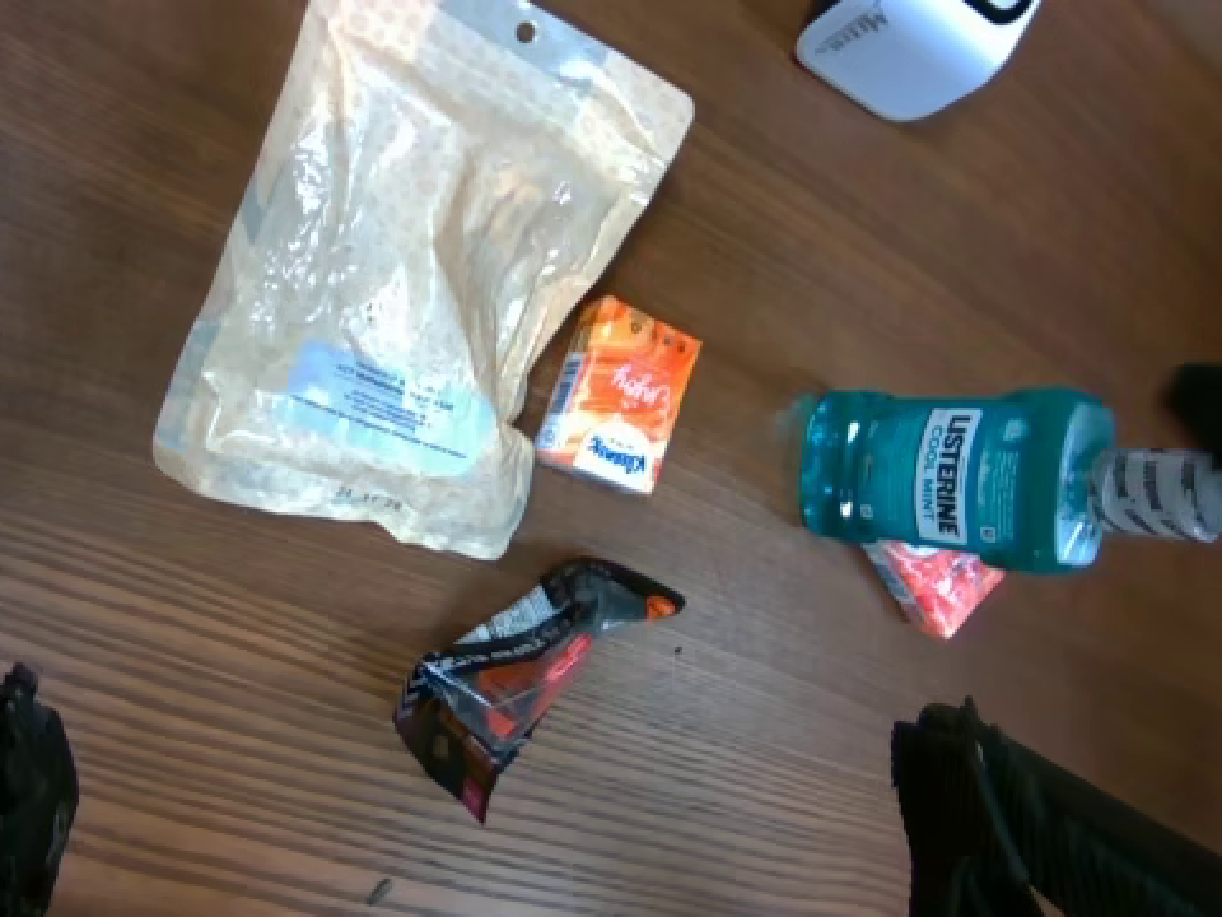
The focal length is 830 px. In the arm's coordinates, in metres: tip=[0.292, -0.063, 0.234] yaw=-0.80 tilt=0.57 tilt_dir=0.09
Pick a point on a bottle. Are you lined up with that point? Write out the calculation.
Bottle: pixel (953, 477)
Going straight down, the gripper lands at: (254, 526)
Error right in the picture: about 0.275 m
Error up in the picture: about 0.022 m
Picture right, in the arm's axes = (cos(yaw), sin(yaw)) = (cos(-0.80), sin(-0.80)) = (0.697, -0.717)
Picture up, in the arm's axes = (-sin(yaw), cos(yaw)) = (0.717, 0.697)
Move = error right * picture right + error up * picture up = 0.275 * (0.697, -0.717) + 0.022 * (0.717, 0.697) = (0.207, -0.182) m
Target = tip + move = (0.292, -0.063) + (0.207, -0.182) = (0.499, -0.245) m
Length of the move = sqrt(0.207^2 + (-0.182)^2) = 0.276 m
Lined up (within 0.02 m)? 0.276 >= 0.02, so no
